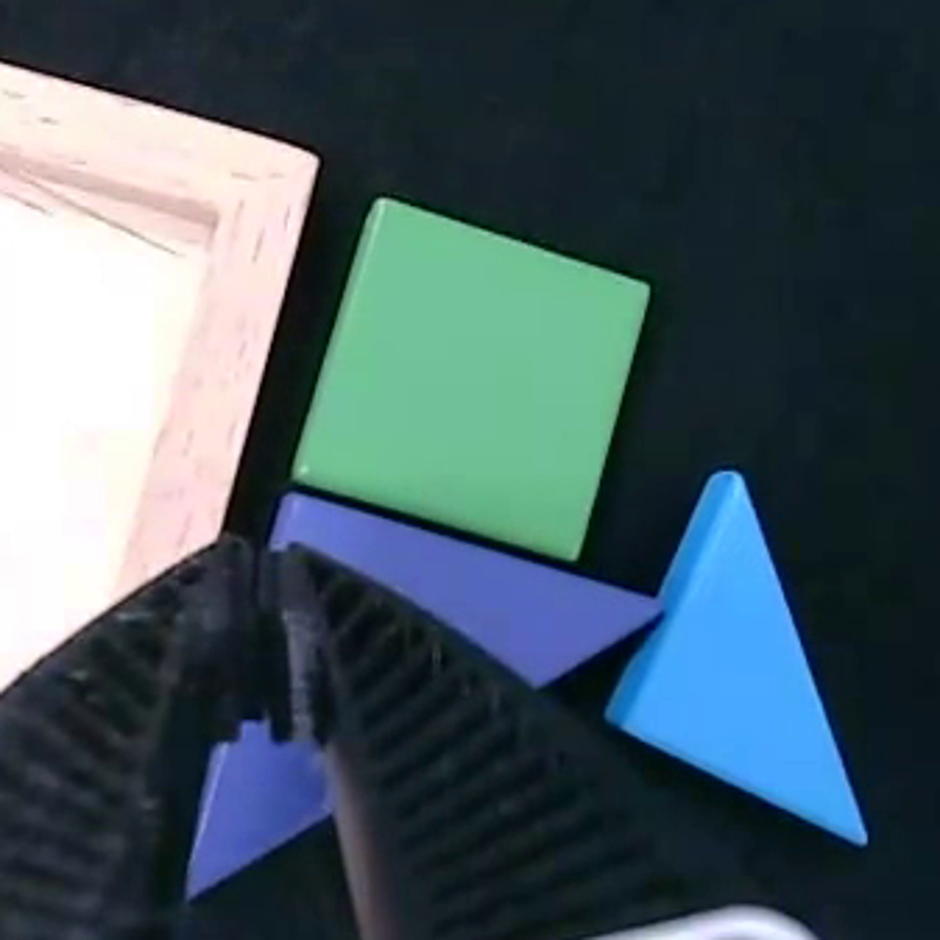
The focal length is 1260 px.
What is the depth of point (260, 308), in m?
0.147
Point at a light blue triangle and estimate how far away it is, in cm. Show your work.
Location: (721, 693)
Edges: (611, 721), (803, 654)
Size in the image = √((803 - 611)² + (721 - 654)²) = 203 px
Real size ≈ 2.5 cm
Distance from the camera = focal length × real size / size in the image = 1260 × 2.5 / 203 = 15.5 cm
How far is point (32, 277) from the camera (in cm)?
15.0
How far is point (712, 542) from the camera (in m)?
0.153
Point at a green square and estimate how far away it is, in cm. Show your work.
Location: (478, 352)
Edges: (333, 337), (614, 419)
Size in the image = √((614 - 333)² + (419 - 337)²) = 293 px
Real size ≈ 3.5 cm
Distance from the camera = focal length × real size / size in the image = 1260 × 3.5 / 293 = 15.1 cm
